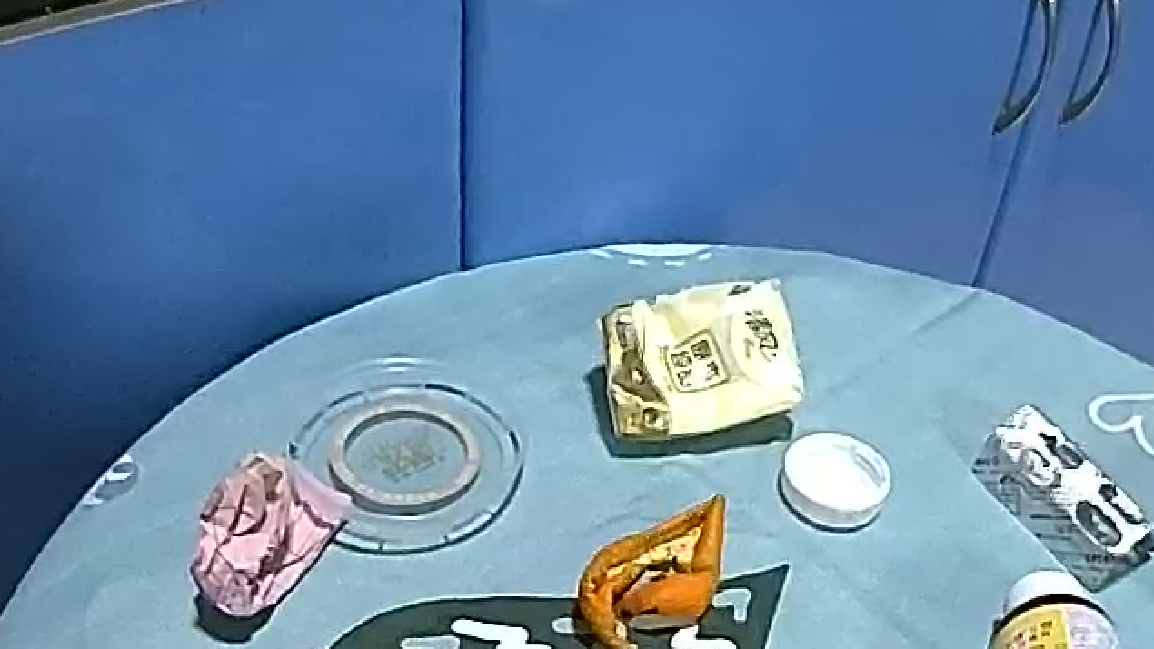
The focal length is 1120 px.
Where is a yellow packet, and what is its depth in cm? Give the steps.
Position in the image: (702, 364)
Endpoints: (603, 381), (794, 343)
Apparent span = √((794 - 603)² + (381 - 343)²) = 195 px
Actual span ≈ 7.4 cm
Depth = focal length · actual span / apparent span = 1120 · 7.4 / 195 = 42.5 cm
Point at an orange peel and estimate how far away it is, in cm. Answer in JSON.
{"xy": [653, 571], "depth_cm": 37.2}
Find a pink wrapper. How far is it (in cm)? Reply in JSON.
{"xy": [260, 529], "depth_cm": 35.2}
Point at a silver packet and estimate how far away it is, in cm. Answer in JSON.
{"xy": [1069, 495], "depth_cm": 39.0}
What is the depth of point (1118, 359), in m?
0.488
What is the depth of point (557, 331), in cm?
46.9
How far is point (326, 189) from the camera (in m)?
0.447
